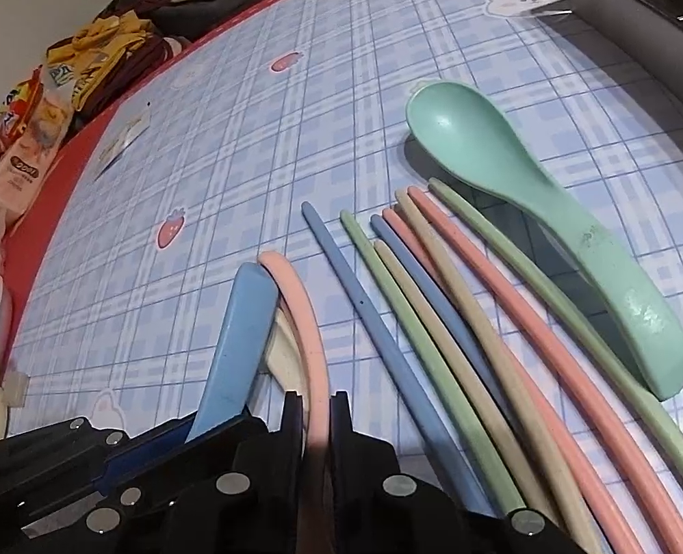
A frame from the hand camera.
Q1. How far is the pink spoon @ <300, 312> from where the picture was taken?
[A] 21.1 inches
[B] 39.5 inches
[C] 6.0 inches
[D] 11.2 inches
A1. C

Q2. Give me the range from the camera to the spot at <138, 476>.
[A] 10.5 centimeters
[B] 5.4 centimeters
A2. A

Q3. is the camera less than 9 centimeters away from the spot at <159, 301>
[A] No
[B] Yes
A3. A

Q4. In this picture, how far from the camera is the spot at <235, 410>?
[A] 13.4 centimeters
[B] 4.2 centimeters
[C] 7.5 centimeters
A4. A

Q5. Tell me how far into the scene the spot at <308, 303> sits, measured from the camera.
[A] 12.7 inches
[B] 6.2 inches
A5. B

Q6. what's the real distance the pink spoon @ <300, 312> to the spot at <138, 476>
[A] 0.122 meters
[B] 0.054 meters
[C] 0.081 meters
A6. C

